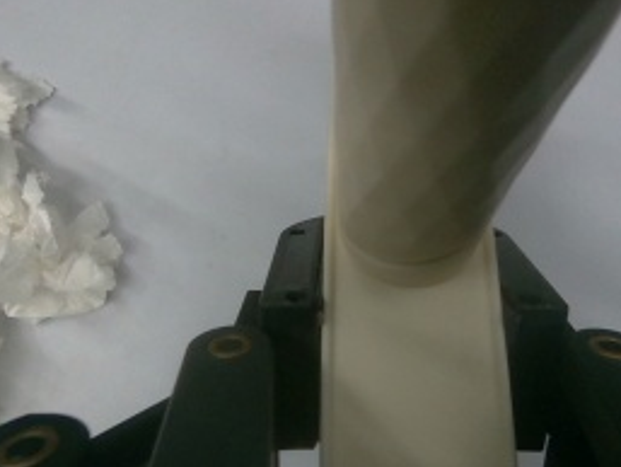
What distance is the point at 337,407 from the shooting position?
74 millimetres

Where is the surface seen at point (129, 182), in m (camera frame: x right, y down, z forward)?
(-0.066, -0.018, 0.195)

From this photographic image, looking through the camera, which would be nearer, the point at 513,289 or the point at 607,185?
the point at 513,289

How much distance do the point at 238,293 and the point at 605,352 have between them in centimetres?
12.2

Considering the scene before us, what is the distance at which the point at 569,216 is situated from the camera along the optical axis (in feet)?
0.574

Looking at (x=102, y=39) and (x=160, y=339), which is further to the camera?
(x=102, y=39)

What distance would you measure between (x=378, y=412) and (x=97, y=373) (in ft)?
0.399

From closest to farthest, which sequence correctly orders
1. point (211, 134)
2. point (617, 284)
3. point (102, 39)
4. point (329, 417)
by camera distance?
point (329, 417), point (617, 284), point (211, 134), point (102, 39)

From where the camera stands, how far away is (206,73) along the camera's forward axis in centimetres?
21.3

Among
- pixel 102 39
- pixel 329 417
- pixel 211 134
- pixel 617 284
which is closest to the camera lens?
pixel 329 417

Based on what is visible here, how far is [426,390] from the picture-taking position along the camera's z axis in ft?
0.243

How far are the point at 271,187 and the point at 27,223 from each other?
77 millimetres

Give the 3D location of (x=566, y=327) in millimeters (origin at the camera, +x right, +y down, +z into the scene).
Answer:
(38, 14, 76)

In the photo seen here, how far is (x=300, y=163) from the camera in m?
0.192

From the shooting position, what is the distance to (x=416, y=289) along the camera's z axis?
82 mm

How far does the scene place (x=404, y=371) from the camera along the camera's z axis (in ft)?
0.248

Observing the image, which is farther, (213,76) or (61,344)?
(213,76)

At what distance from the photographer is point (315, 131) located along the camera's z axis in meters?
0.197

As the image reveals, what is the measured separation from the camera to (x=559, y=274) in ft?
0.548

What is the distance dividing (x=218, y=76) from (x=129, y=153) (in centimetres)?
4.7

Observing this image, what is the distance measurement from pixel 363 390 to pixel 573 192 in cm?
13.9

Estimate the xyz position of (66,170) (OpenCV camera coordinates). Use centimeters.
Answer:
(-9.0, -2.3, 19.9)

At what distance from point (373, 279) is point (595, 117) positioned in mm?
153
